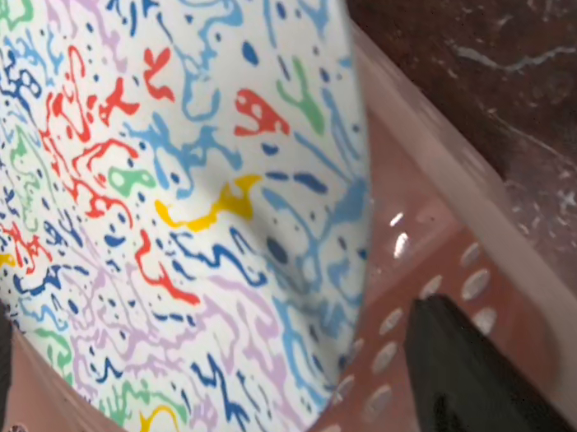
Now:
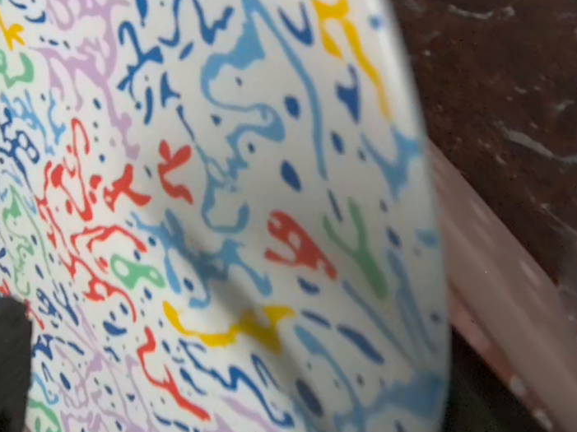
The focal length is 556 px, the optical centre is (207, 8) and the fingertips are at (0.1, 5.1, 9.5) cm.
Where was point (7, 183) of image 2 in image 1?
[13, 123]
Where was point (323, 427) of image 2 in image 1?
[289, 272]
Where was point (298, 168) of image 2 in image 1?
[255, 44]
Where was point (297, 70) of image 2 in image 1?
out of view
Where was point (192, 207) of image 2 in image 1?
[174, 104]
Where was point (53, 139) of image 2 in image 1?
[52, 70]
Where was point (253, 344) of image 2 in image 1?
[231, 217]
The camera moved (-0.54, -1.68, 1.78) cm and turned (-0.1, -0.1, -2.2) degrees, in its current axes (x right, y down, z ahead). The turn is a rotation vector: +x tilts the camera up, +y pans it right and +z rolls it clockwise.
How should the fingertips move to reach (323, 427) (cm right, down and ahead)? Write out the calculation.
In image 1: (289, 272)
Lens distortion: small
Without the rotation = (289, 272) rotated by (0.1, 0.1, 2.2) degrees = (280, 274)
Shift in y = 274 - 427 = -153 px
Pixels from centre = 274 - 8 = 266 px
Depth = (focal length * move down - pixels from centre * move ahead) / shift = (556 * (-1.68) - 266 * 1.78) / (-153) = (-934.08 - 473.48) / (-153) = -1407.56 / (-153) = 9.2 cm
Right of the camera: about 1.9 cm
Down from the camera: about 6.5 cm
From the fingertips = (right, down, depth) - fingertips = (1.9, 6.5, 9.2) - (0.1, 5.1, 9.5) = (1.8, 1.4, -0.3) cm
Between the fingers? maybe
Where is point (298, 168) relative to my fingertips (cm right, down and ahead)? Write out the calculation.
In image 1: (255, 44)
Lens distortion: small
Without the rotation = (255, 44) rotated by (0.1, 0.1, 2.2) degrees = (255, 45)
Shift in y = 45 - 168 = -123 px
Pixels from centre = 45 - 8 = 37 px
Depth = (focal length * move down - pixels from centre * move ahead) / shift = (556 * (-1.68) - 37 * 1.78) / (-123) = (-934.08 - 65.86) / (-123) = -999.94 / (-123) = 8.1 cm
Right of the camera = (x - centre x) * depth / focal length = (298 - 207) * 8.1 / 556 = 1.3 cm
Down from the camera = (y - centre y) * depth / focal length = (168 - 8) * 8.1 / 556 = 2.3 cm
From the fingertips = (right, down, depth) - fingertips = (1.3, 2.3, 8.1) - (0.1, 5.1, 9.5) = (1.2, -2.8, -1.4) cm
Between the fingers? no
